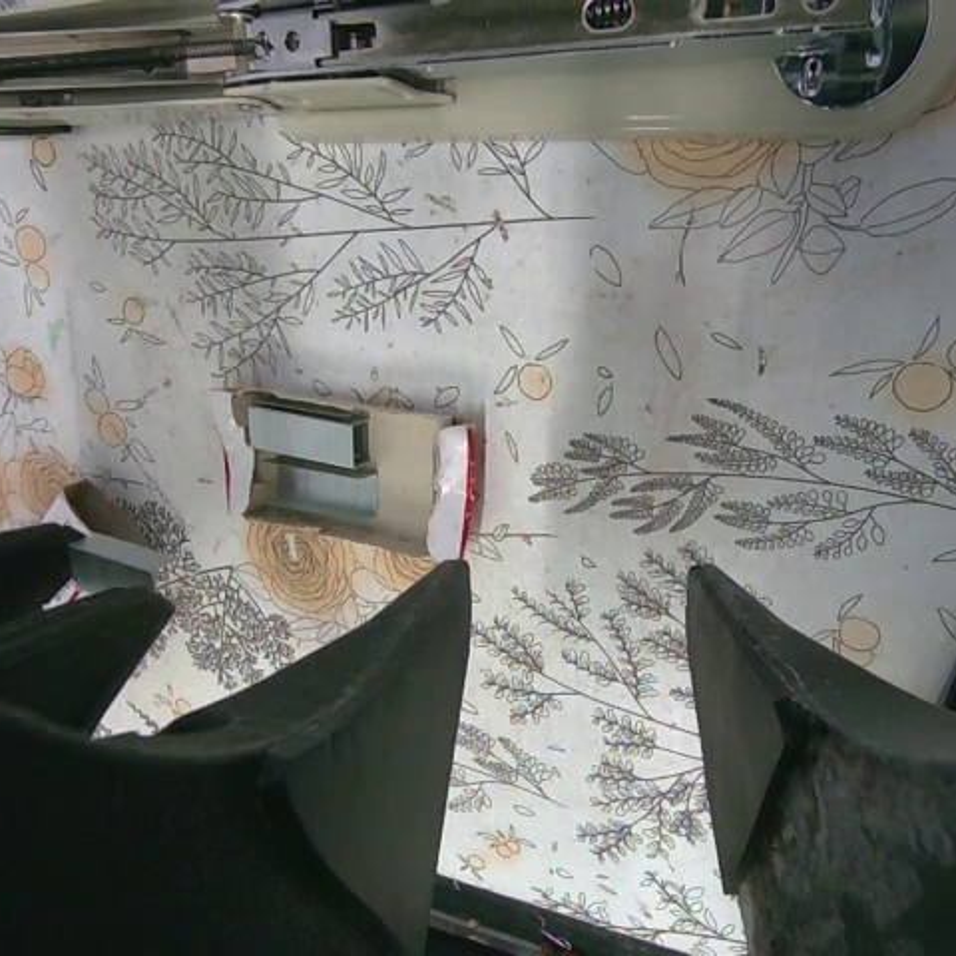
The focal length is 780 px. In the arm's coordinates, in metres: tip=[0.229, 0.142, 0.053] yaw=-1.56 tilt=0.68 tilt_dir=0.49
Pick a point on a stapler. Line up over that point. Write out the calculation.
Stapler: at (341, 68)
Spot straight below the gripper: (649, 509)
Error right in the picture ≈ -0.059 m
Error up in the picture ≈ 0.099 m
Picture right, in the arm's axes = (cos(yaw), sin(yaw)) = (cos(-1.56), sin(-1.56)) = (0.011, -1.000)
Picture up, in the arm's axes = (-sin(yaw), cos(yaw)) = (1.000, 0.011)
Move = error right * picture right + error up * picture up = -0.059 * (0.011, -1.000) + 0.099 * (1.000, 0.011) = (0.098, 0.060) m
New position = tip + move = (0.229, 0.142) + (0.098, 0.060) = (0.327, 0.202) m
Length of the move = sqrt(0.098^2 + 0.060^2) = 0.115 m
Lined up before moving (within 0.02 m)? 0.115 >= 0.02, so no
